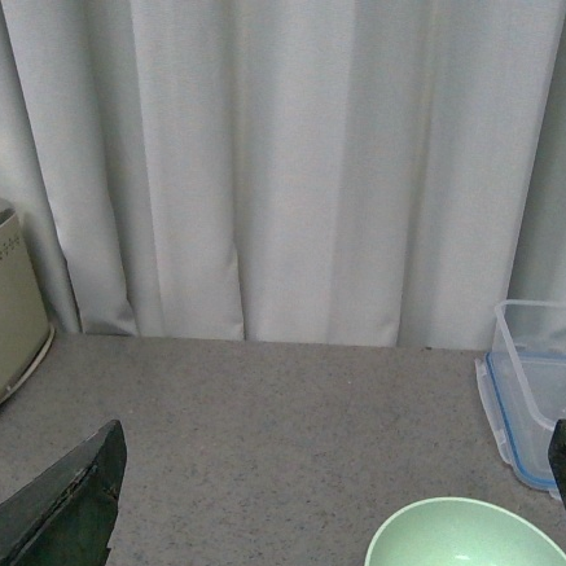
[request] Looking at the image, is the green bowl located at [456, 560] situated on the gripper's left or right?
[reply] right
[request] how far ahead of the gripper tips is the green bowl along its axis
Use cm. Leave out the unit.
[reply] 15.7
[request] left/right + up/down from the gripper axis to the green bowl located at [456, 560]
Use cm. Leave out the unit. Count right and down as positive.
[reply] 11.5, 26.6
